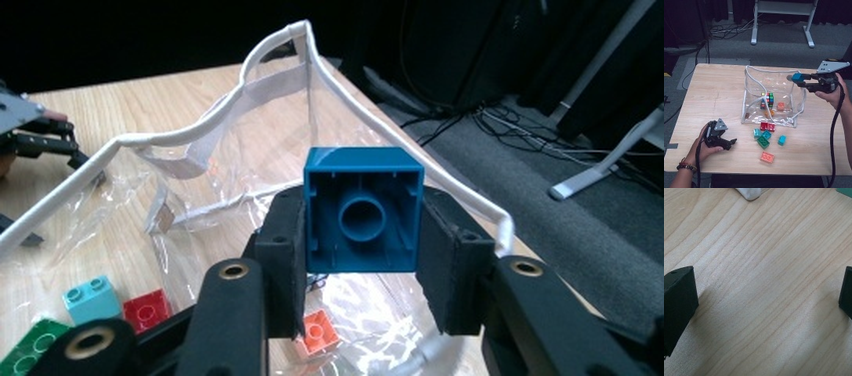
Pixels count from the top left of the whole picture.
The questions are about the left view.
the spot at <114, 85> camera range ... 0.499 m
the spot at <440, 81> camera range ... 1.512 m
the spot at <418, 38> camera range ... 1.429 m
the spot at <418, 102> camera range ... 1.638 m
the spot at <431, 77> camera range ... 1.524 m
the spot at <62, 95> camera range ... 0.466 m
